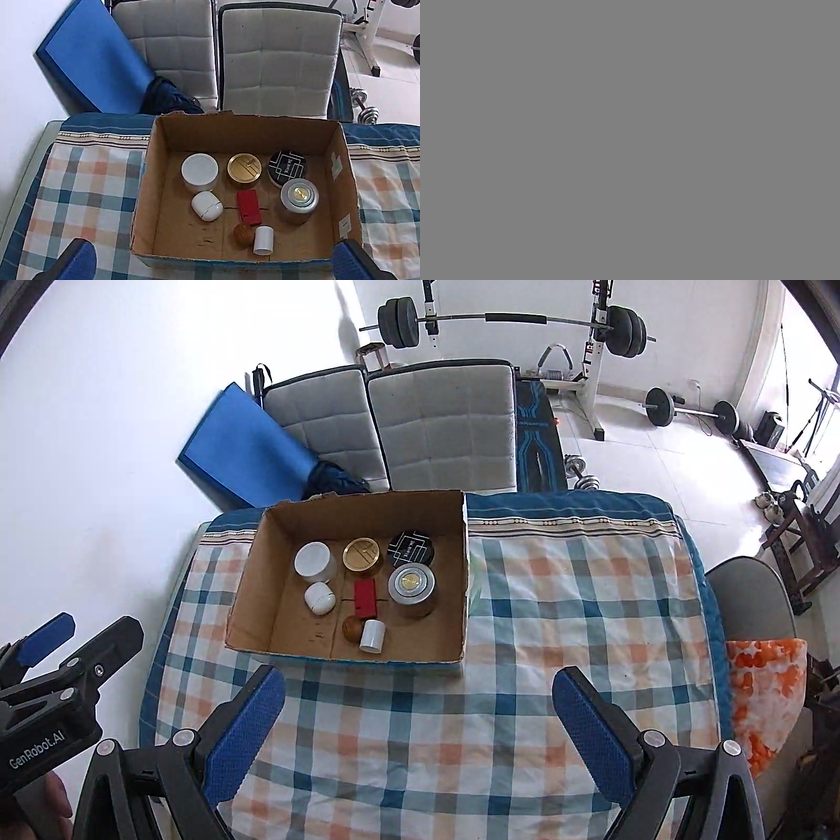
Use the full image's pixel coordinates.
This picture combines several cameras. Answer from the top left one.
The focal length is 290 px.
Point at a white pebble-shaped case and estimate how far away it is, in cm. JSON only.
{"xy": [206, 205], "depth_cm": 48.2}
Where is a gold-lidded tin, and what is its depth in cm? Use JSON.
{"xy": [245, 169], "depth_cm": 51.7}
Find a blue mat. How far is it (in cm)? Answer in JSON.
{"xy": [93, 62], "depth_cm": 75.3}
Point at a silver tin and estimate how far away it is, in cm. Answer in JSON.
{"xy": [299, 199], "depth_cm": 44.5}
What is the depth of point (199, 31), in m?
0.886
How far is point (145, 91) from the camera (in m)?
0.974
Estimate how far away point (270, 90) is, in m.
0.945
